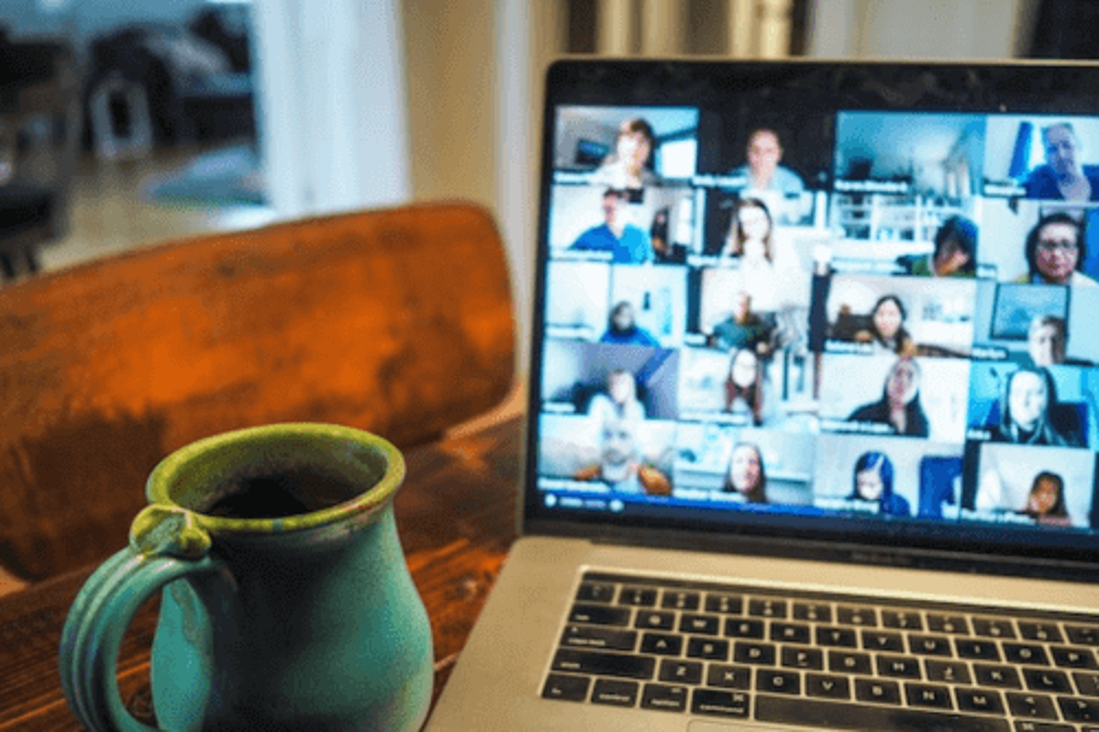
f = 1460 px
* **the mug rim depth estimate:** 52.9 cm.
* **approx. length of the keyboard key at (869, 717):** 9.3 cm.
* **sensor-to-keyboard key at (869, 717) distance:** 53.8 cm.
